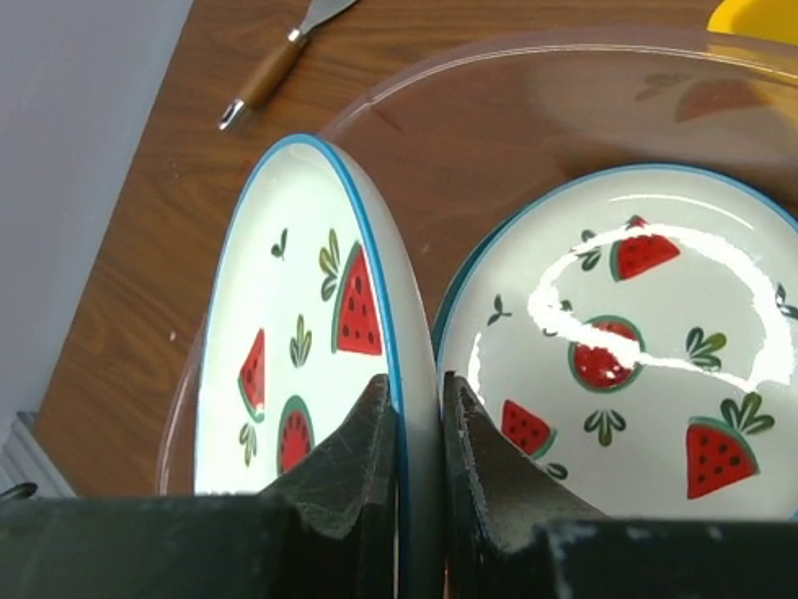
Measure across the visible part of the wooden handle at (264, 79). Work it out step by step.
True size ≈ 8.6 cm
Opposite edges: (245, 105), (300, 34)
Size in pixels = sqrt((300 - 245)^2 + (105 - 34)^2) = 90 px
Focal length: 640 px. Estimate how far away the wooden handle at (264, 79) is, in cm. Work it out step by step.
Distance from the camera = focal length * true size / size in pixels = 640 * 8.6 / 90 = 61.2 cm
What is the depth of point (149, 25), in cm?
77.7
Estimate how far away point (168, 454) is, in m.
0.358
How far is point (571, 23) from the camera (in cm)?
44.5
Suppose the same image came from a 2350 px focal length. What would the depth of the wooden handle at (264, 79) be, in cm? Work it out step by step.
Distance from the camera = focal length * true size / size in pixels = 2350 * 8.6 / 90 = 224.6 cm
